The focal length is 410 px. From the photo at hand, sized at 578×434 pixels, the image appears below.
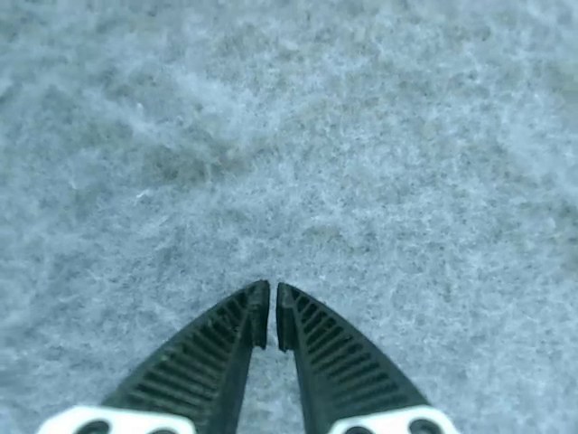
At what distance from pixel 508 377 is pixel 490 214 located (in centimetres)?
5.2

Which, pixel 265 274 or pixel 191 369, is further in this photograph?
pixel 265 274

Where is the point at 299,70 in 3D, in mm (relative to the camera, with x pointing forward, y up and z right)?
(145, 52, 0)

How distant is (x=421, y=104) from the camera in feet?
0.466

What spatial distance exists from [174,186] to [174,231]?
15mm

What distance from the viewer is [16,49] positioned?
15.1 centimetres

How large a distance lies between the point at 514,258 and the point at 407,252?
34mm

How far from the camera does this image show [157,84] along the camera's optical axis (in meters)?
0.146

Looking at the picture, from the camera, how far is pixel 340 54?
0.478 ft

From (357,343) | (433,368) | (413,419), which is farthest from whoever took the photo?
(433,368)

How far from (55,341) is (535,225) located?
0.163 m

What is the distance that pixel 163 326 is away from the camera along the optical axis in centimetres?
13.4

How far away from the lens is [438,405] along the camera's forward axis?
0.419ft

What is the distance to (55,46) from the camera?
0.150 metres

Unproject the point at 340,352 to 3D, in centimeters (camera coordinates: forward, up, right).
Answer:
(9.4, -3.1, 1.0)

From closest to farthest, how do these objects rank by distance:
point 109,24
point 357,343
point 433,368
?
point 357,343
point 433,368
point 109,24

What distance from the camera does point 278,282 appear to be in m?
0.135

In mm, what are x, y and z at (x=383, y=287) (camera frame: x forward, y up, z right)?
(134, -23, 28)

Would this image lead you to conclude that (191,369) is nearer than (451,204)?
Yes

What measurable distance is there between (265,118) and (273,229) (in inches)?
1.54

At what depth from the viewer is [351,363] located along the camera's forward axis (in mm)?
92

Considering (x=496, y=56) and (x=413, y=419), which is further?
(x=496, y=56)

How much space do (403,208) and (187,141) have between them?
78mm
